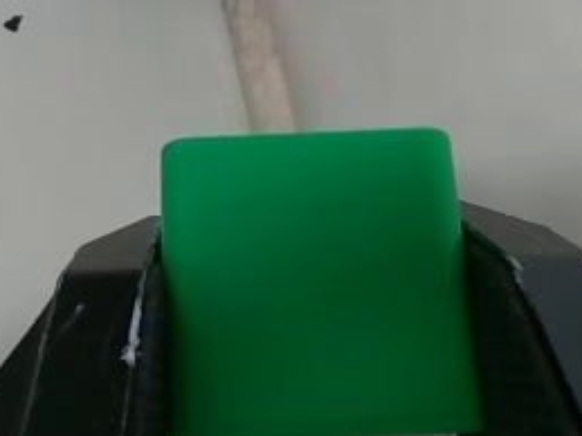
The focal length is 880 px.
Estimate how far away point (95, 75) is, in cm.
11.6
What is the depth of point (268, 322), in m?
0.079
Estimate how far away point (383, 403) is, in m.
0.076
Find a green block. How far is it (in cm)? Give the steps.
Pixel: (320, 282)
Edges: (171, 294), (463, 278)
Size in the image = √((463 − 171)² + (294 − 278)²) = 292 px
Real size ≈ 2.7 cm
Distance = focal length × real size / size in the image = 880 × 2.7 / 292 = 8.1 cm
